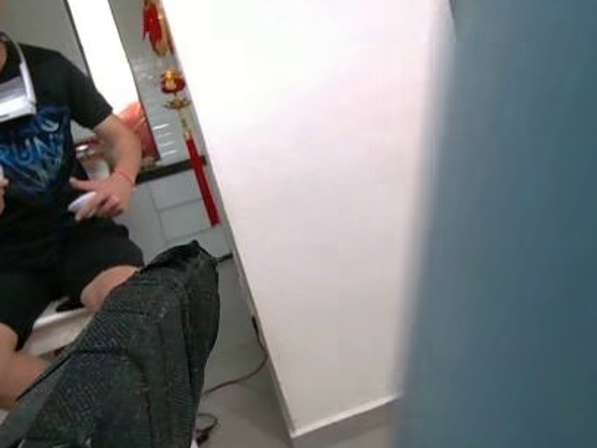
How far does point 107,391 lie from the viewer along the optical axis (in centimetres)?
7.1

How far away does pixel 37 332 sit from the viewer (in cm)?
120.4

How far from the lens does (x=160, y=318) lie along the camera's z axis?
0.08 m

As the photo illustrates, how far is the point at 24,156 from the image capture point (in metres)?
1.28

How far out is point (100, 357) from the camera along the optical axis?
7.6 cm

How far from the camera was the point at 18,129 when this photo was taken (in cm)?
126.8

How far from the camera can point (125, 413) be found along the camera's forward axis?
0.234 feet

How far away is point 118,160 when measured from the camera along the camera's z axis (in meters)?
1.38
